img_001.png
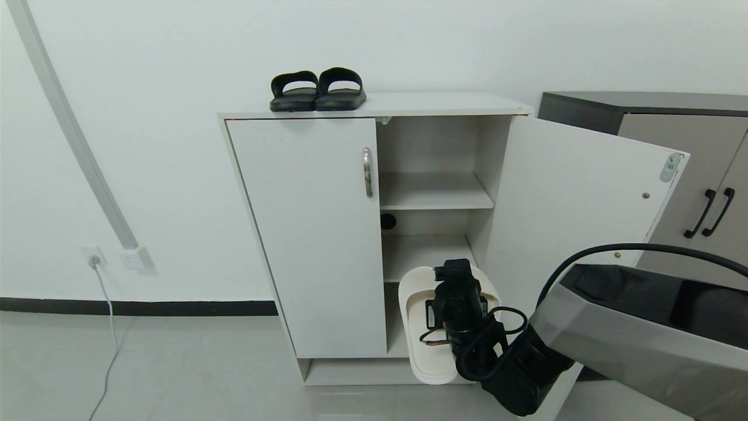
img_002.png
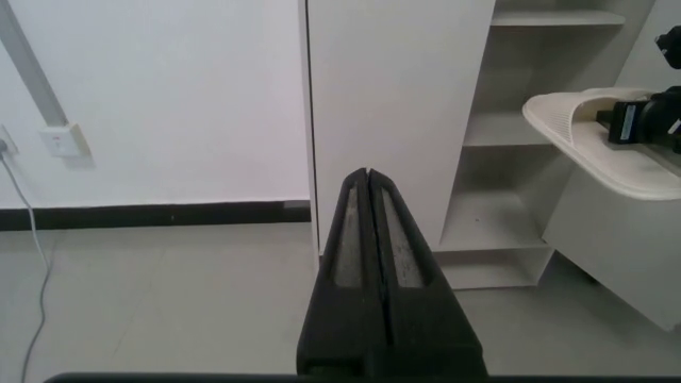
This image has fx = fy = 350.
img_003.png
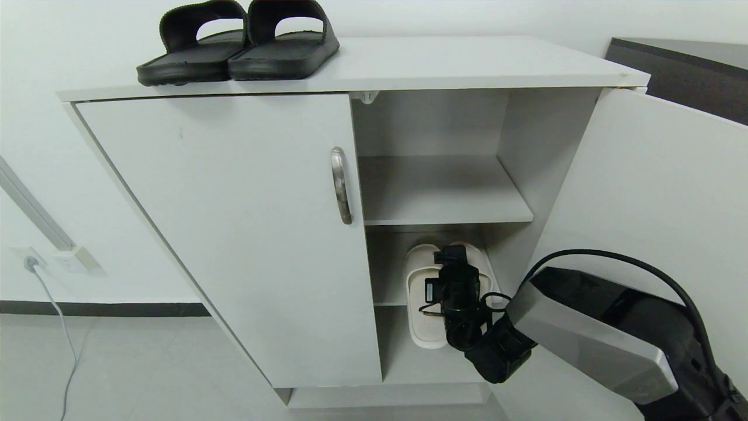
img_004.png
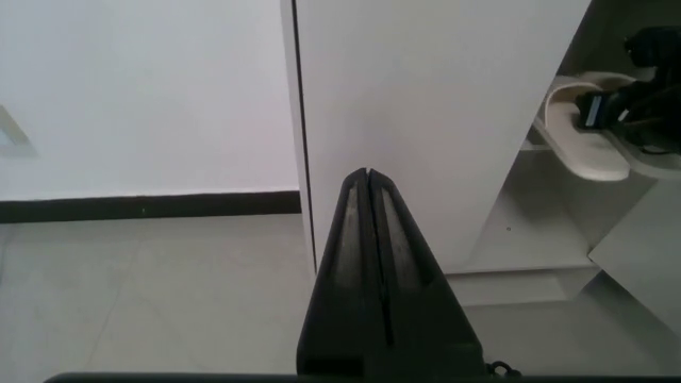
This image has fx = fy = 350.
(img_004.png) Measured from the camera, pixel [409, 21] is 25.6 centimetres away.
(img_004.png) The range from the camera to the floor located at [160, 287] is 63.7 centimetres.
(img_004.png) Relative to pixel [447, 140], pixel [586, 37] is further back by 19.3 centimetres.
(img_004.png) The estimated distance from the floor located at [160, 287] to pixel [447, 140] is 57.5 centimetres.
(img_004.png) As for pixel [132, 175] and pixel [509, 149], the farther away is pixel [132, 175].
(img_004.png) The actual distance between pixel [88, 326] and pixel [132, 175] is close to 27.7 centimetres.
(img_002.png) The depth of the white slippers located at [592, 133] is 35.3 centimetres.
